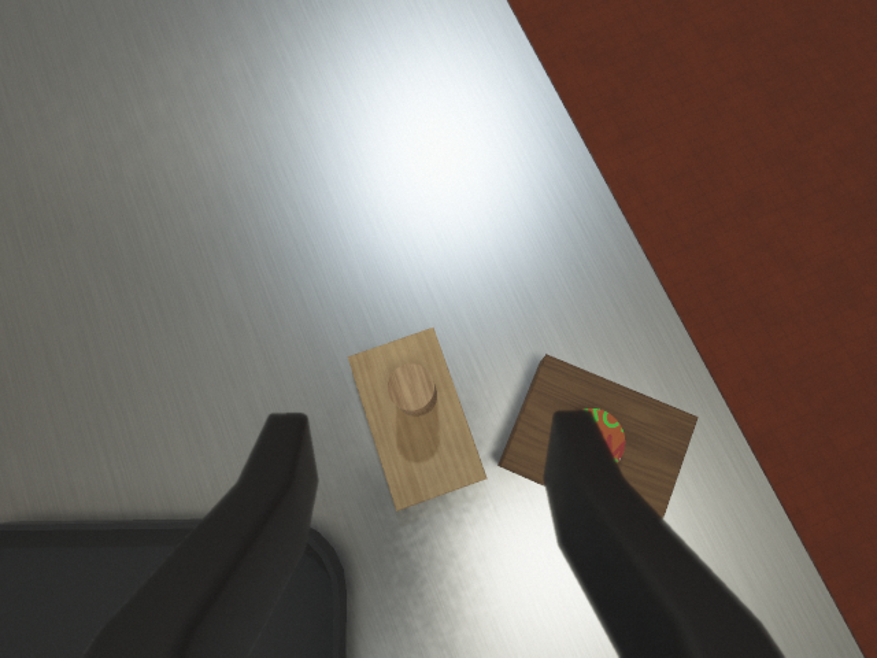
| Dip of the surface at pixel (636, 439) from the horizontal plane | 0° |
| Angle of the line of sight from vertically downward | 13° |
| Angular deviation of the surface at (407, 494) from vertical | 90° |
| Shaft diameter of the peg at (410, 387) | 2.1 centimetres |
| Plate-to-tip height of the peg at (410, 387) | 3.5 centimetres |
